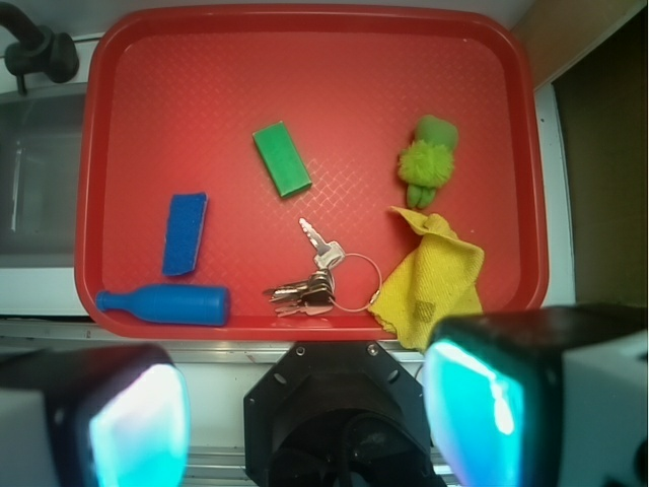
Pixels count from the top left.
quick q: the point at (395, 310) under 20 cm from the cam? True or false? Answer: False.
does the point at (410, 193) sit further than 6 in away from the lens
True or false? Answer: True.
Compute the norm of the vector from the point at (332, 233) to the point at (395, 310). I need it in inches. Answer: Estimated: 3.3 in.
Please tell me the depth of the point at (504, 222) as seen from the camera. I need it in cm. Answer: 29.3 cm or so.
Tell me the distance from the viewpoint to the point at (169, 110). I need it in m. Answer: The point at (169, 110) sits about 0.298 m away.
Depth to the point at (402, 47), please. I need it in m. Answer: The depth is 0.307 m.
